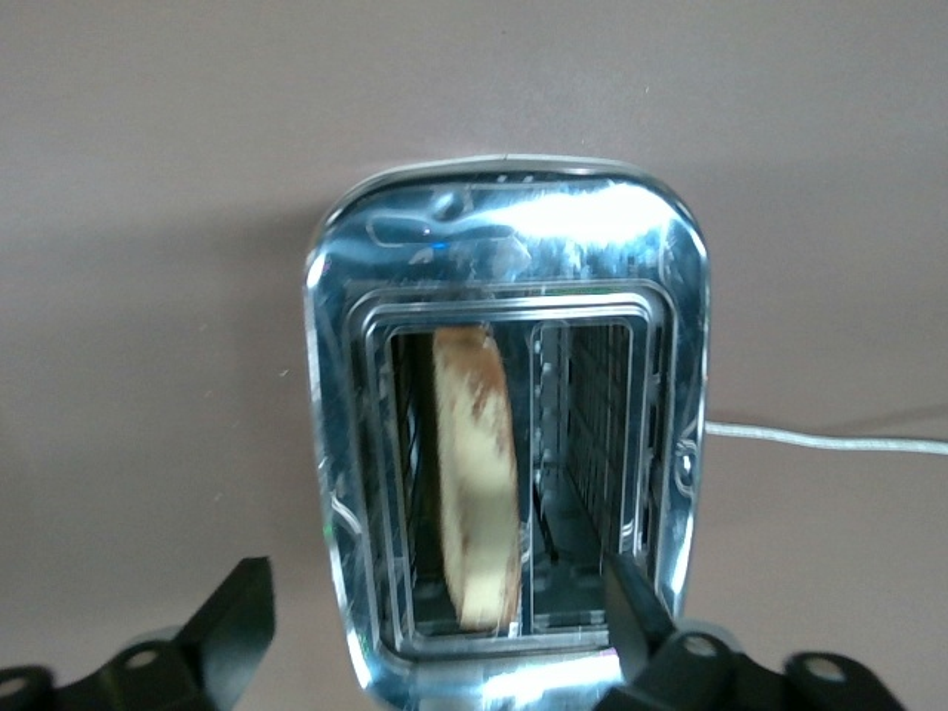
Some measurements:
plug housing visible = False.
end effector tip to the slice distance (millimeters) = 37
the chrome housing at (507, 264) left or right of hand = right
